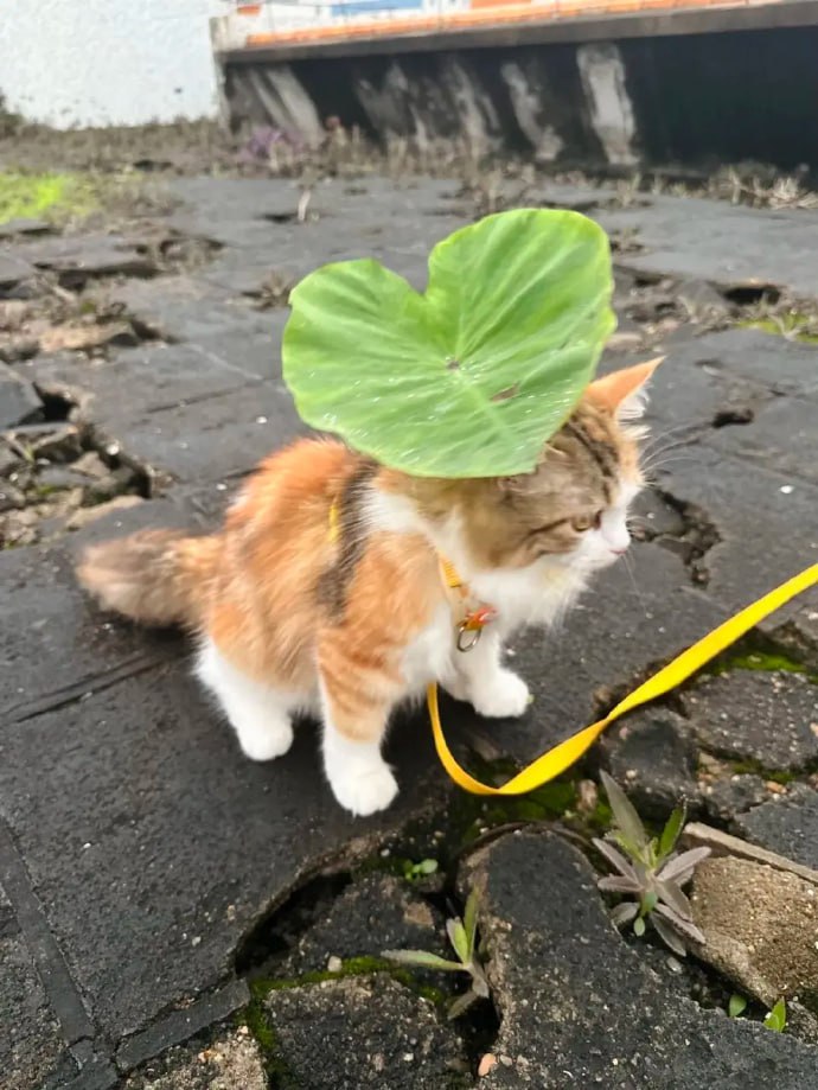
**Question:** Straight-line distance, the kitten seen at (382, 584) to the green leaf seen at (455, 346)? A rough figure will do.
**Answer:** approx. 20 centimeters

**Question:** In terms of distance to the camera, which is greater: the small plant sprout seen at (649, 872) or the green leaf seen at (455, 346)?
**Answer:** the small plant sprout

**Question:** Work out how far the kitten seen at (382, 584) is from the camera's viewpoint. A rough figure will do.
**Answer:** approx. 80 centimeters

